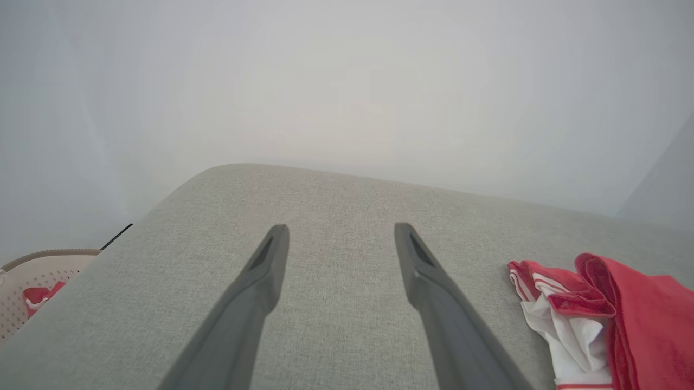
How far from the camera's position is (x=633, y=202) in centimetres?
64.7

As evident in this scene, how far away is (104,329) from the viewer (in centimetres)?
21.0

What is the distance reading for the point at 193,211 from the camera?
0.349m

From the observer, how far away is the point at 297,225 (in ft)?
1.095

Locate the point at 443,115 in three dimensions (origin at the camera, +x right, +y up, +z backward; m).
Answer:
(0.205, 0.152, -0.554)

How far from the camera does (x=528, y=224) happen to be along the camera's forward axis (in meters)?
0.362

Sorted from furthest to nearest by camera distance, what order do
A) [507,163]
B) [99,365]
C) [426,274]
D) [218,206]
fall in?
[507,163]
[218,206]
[99,365]
[426,274]

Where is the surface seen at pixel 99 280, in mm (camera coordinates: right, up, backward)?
(-239, -90, -249)

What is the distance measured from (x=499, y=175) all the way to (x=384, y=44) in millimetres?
398

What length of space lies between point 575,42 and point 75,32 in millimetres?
963

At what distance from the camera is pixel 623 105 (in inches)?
21.19

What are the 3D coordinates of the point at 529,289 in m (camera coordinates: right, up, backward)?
(0.187, -0.104, -0.264)

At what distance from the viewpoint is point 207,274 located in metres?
0.263

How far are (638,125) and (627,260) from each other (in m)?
0.458

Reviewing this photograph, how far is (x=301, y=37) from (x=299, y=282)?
433 mm

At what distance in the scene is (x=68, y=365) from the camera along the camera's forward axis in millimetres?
186

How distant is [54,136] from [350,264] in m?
0.680

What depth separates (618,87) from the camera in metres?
0.518

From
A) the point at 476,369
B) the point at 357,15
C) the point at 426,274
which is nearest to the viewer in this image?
the point at 476,369

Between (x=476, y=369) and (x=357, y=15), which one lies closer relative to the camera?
(x=476, y=369)

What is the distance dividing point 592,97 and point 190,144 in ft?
2.892

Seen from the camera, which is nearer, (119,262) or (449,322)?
(449,322)

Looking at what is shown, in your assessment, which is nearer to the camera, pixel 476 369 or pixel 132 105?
pixel 476 369
